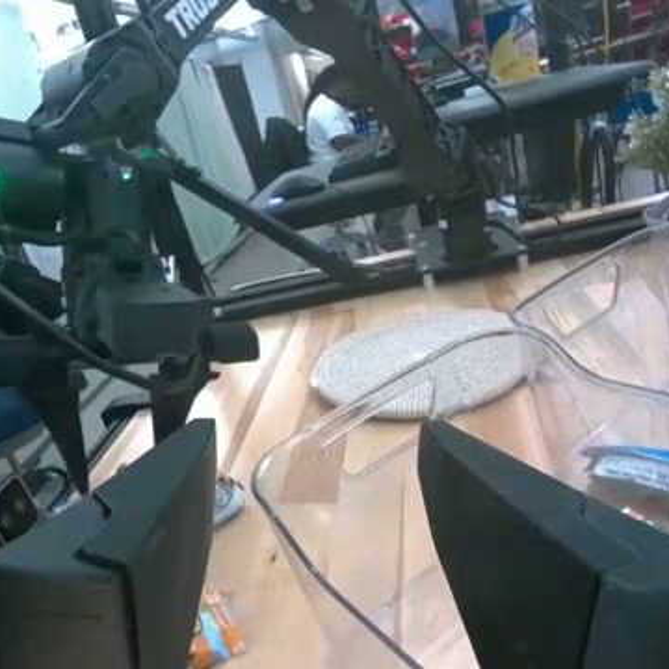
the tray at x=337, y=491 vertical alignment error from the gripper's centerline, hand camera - down: 18.5 cm
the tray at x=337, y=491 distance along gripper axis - 25.1 cm
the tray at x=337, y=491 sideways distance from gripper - right: 4.0 cm
